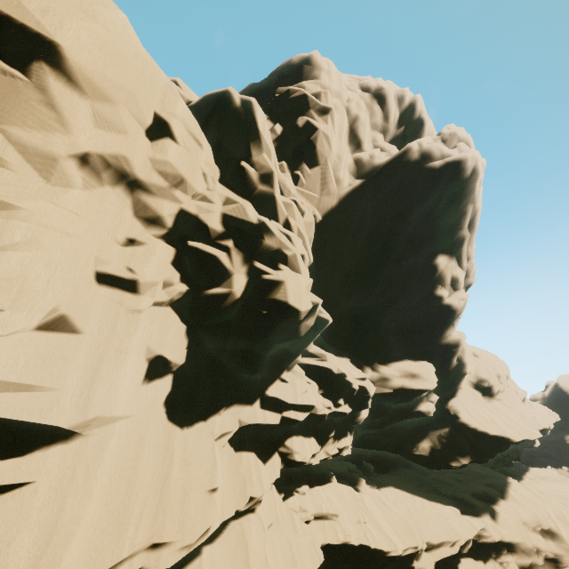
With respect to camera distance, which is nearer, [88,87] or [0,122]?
[0,122]

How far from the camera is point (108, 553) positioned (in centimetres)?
567

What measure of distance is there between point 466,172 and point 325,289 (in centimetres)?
1572

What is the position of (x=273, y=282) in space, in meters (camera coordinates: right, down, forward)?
(-0.42, -0.08, 10.82)

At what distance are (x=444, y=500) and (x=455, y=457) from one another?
355 cm

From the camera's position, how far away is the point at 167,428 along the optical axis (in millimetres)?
8359

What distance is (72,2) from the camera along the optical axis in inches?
233

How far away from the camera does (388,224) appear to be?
80.4ft

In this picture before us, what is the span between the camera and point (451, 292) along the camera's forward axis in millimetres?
27922

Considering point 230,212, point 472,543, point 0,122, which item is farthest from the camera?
point 472,543

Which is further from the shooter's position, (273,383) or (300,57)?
(300,57)

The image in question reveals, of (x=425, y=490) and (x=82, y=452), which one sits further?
(x=425, y=490)

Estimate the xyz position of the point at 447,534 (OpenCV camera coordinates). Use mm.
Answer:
(11012, 16893, 19203)

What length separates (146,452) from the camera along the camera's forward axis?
7.48 meters

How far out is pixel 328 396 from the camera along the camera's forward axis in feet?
57.8

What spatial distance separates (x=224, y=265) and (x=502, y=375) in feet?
122

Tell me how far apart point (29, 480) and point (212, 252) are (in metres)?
6.87

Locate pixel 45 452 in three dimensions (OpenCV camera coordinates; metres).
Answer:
(-4.65, 3.27, 5.54)

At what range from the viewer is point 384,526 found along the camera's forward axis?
16953 millimetres

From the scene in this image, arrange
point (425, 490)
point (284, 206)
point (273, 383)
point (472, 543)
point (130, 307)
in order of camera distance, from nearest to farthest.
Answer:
point (130, 307) < point (273, 383) < point (284, 206) < point (472, 543) < point (425, 490)

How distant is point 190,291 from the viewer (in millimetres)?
9859

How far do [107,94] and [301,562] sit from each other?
53.3 feet

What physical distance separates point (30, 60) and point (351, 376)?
20.0 metres
